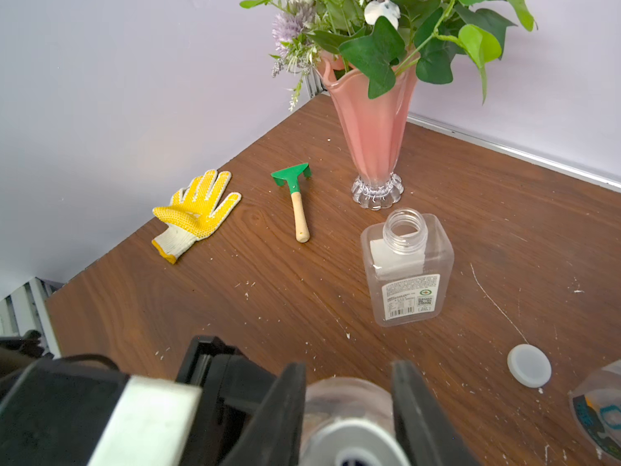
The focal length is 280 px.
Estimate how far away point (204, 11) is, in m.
0.538
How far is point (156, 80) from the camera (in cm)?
52.7
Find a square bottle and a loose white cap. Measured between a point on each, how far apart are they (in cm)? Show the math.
Square bottle: pixel (407, 278), depth ~ 28.1 cm
Loose white cap: pixel (529, 365), depth ~ 31.6 cm
Offset in the image plane ~ 17.7 cm
Depth offset = 31.6 - 28.1 = 3.5 cm
Straight-line distance = sqrt(offset in the image plane**2 + depth offset**2) = sqrt(17.7**2 + 3.5**2) = 18.0 cm
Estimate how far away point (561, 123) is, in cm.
44.7
